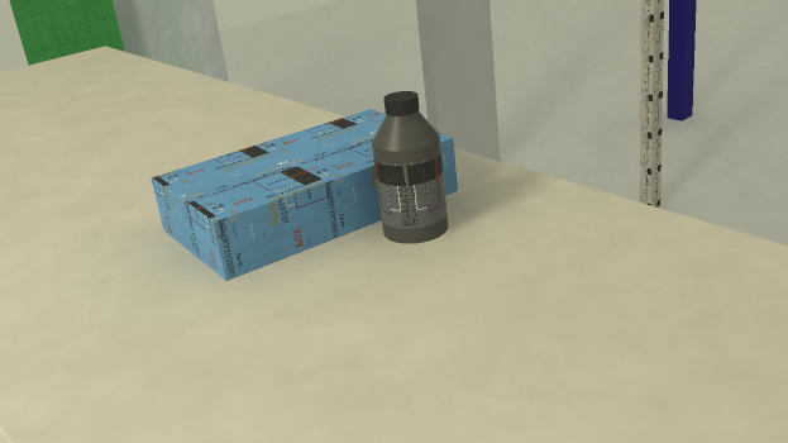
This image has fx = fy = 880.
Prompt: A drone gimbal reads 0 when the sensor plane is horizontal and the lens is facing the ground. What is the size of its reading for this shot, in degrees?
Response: Roughly 65°

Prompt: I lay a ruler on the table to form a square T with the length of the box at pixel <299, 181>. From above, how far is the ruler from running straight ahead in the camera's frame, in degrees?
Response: Roughly 35°

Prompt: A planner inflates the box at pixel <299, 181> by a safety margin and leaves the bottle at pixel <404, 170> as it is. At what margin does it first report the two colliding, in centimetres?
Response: Roughly 1 centimeter

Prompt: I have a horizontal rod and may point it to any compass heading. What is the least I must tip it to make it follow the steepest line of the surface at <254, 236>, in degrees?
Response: Roughly 90°

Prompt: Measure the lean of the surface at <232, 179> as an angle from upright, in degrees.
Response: Roughly 90°

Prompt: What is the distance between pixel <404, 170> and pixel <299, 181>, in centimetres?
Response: Roughly 10 centimeters

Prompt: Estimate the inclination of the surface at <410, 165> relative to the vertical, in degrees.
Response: Roughly 0°

